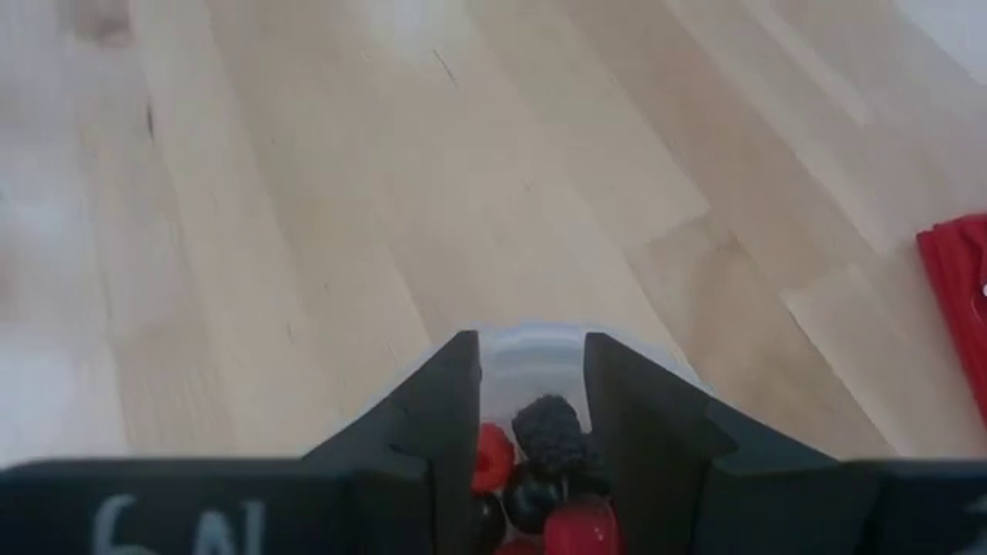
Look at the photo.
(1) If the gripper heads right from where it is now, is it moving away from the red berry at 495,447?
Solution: yes
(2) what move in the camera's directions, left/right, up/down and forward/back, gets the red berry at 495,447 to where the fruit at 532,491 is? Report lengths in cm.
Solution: right: 1.2 cm / down: 1.3 cm / back: 0.6 cm
